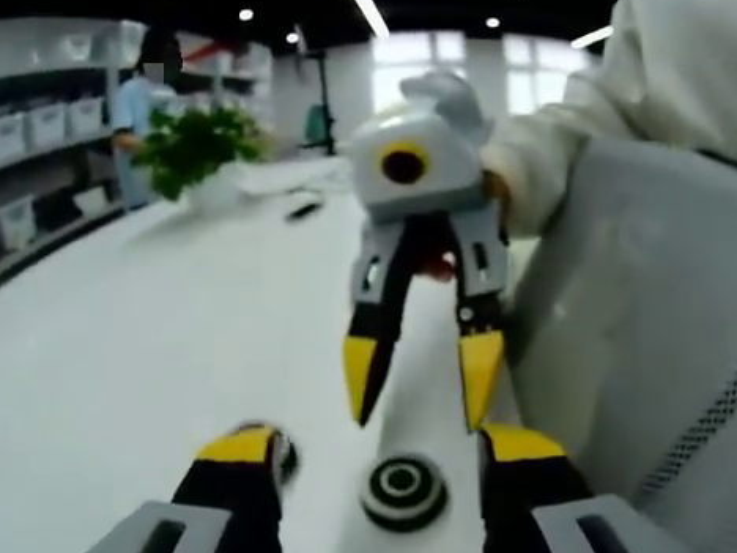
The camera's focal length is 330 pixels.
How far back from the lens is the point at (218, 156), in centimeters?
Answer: Roughly 69.5 cm.
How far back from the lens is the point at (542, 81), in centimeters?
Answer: Roughly 381.6 cm from the viewpoint.
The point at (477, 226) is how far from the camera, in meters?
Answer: The depth is 0.186 m.
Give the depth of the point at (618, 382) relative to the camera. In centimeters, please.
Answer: 14.5 cm from the camera.
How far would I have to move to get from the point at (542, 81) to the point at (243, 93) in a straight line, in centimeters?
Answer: About 416.7 cm, straight-line.
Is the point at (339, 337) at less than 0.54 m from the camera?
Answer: yes
